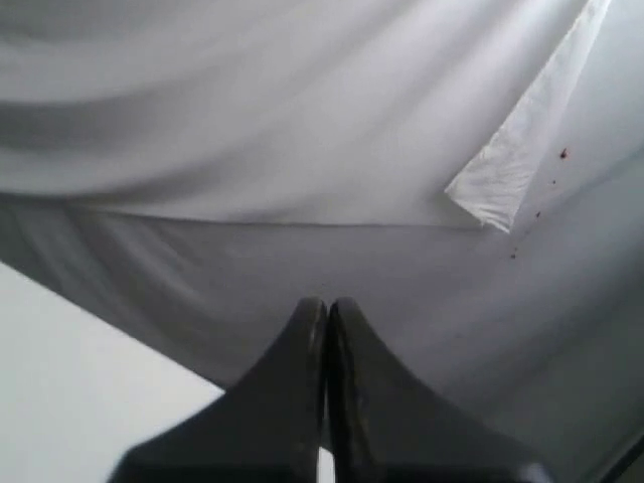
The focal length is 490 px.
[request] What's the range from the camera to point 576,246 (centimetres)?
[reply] 99.0 centimetres.
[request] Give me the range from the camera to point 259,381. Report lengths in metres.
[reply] 0.079 metres.
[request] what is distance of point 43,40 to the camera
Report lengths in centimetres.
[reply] 117.4 centimetres.
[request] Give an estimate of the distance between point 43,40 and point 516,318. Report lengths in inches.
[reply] 49.6 inches.
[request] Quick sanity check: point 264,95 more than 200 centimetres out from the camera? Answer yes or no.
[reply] No.
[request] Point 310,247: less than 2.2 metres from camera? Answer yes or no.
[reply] Yes.
